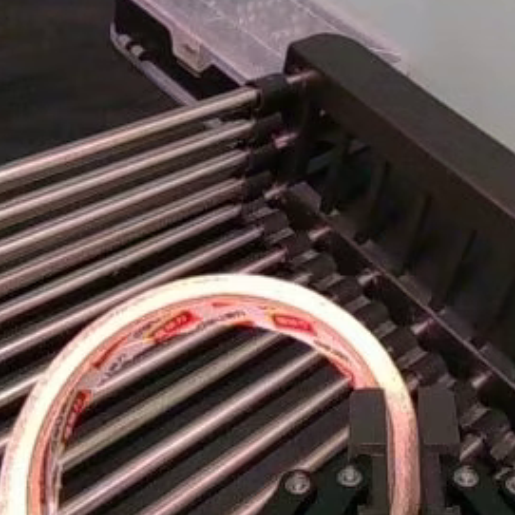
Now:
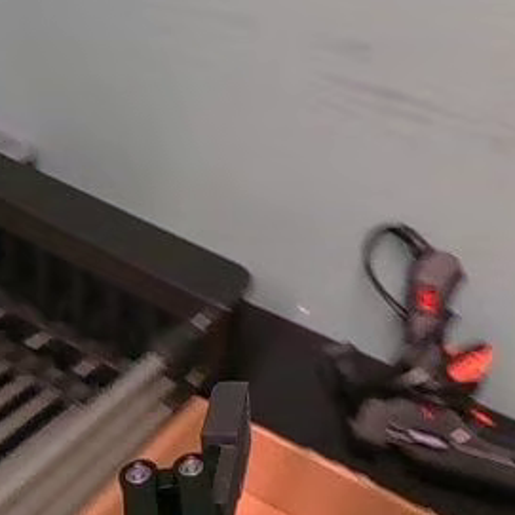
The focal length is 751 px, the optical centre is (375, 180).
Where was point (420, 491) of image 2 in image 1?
out of view
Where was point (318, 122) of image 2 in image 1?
out of view
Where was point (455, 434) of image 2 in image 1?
out of view
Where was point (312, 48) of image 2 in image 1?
out of view
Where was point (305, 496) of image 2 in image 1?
out of view
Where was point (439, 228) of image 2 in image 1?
out of view
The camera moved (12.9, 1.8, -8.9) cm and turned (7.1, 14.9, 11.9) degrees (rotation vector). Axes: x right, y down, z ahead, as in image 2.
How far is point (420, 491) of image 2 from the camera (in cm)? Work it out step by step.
In image 1: out of view, so can't triangulate
Depth by eye ~ 36.0 cm
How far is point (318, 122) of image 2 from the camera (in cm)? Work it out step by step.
In image 1: out of view, so can't triangulate
Depth by eye ~ 39.4 cm
